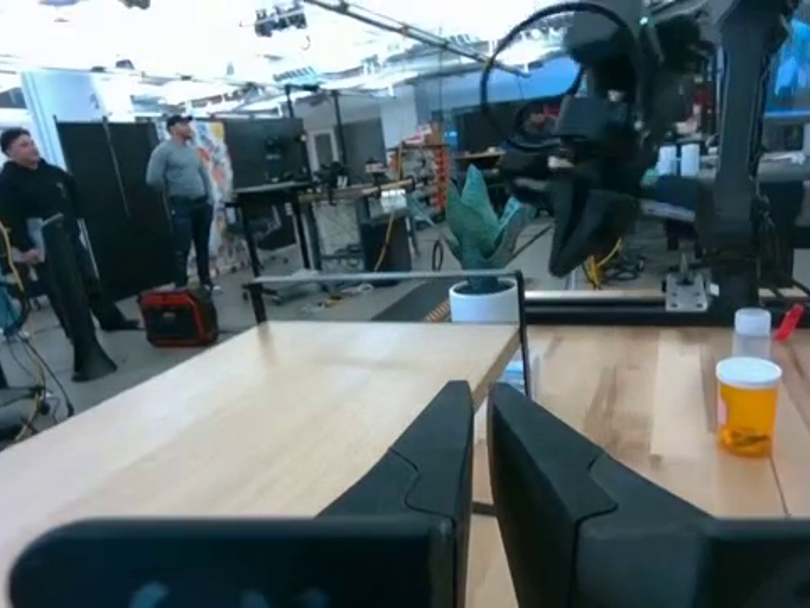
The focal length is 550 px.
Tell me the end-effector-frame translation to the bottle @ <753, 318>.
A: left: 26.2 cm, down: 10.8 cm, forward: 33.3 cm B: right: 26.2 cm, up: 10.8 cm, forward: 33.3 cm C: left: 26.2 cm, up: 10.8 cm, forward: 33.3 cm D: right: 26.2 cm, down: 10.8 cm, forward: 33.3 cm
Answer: D
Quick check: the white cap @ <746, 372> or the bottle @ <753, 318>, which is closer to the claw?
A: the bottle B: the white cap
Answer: B
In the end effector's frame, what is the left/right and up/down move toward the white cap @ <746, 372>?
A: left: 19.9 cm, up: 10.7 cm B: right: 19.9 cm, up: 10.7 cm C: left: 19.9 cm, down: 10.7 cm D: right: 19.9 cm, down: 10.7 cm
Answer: D
